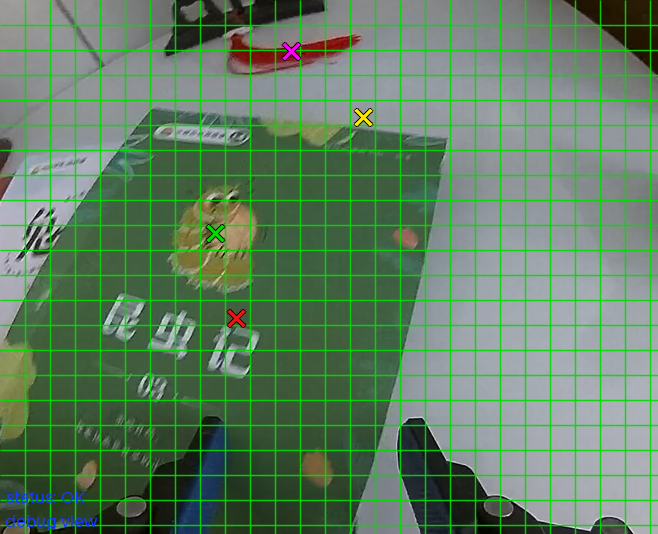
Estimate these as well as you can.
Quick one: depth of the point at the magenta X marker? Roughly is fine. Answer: 0.27 m
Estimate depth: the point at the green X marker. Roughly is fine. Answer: 0.16 m
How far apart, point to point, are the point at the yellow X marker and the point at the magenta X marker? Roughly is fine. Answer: 0.10 m
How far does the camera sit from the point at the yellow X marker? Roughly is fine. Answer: 0.22 m
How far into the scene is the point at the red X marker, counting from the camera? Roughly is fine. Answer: 0.14 m
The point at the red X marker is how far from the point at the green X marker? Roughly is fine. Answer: 0.04 m
